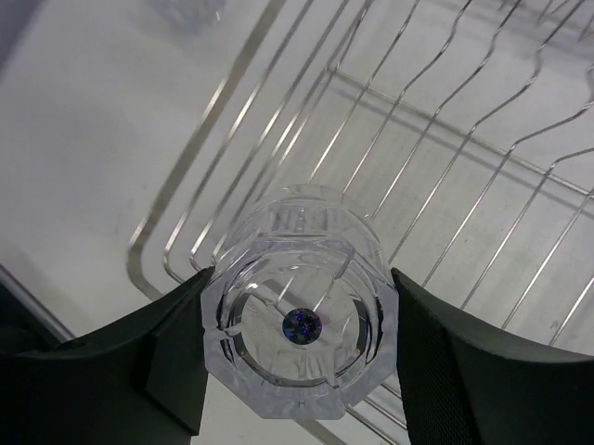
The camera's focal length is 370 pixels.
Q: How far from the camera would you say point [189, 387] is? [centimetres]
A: 10.4
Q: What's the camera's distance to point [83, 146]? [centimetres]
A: 39.3
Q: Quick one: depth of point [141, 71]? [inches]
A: 15.1
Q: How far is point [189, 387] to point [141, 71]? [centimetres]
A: 37.7
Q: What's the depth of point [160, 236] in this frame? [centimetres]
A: 35.7
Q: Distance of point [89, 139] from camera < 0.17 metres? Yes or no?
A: No
